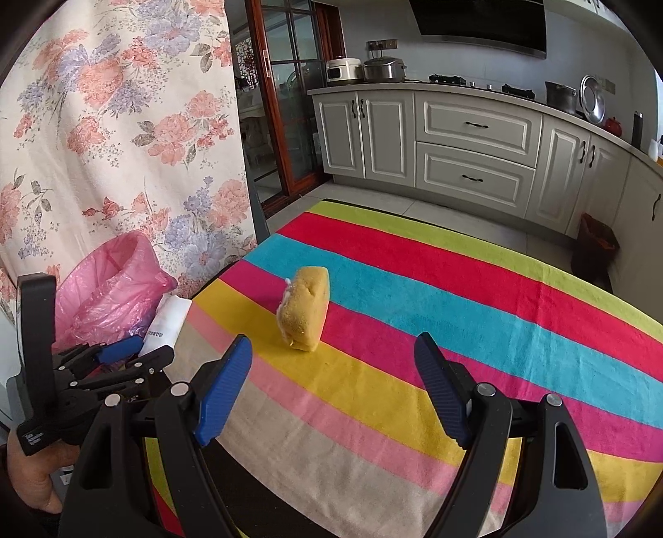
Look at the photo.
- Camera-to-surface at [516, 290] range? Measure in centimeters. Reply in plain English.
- Maybe 22.8 centimeters.
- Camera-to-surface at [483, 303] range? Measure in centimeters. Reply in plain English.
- The camera is 22.5 centimeters from the surface at [483, 303].
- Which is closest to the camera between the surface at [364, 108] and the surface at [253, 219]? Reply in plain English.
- I'd say the surface at [253, 219].
